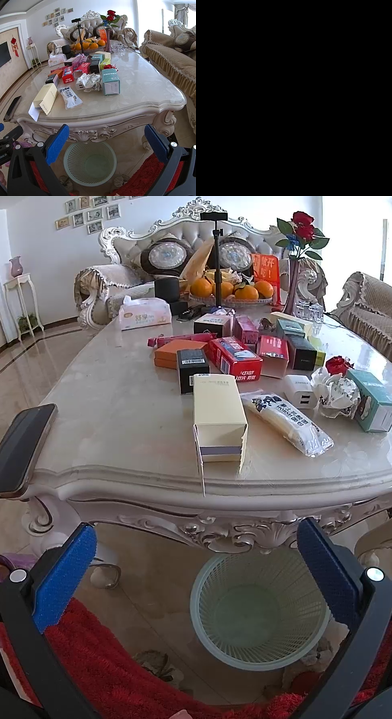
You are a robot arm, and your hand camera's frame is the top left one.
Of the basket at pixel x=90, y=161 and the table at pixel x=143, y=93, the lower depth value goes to the table.
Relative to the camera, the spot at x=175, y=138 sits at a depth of 48 cm.
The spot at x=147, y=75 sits 33 cm from the camera.
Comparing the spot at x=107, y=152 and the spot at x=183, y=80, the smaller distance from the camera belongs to the spot at x=107, y=152.
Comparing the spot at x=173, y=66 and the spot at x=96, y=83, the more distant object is the spot at x=173, y=66.
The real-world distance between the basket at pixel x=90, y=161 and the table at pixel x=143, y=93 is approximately 48 cm.
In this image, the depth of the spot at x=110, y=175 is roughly 27 cm.
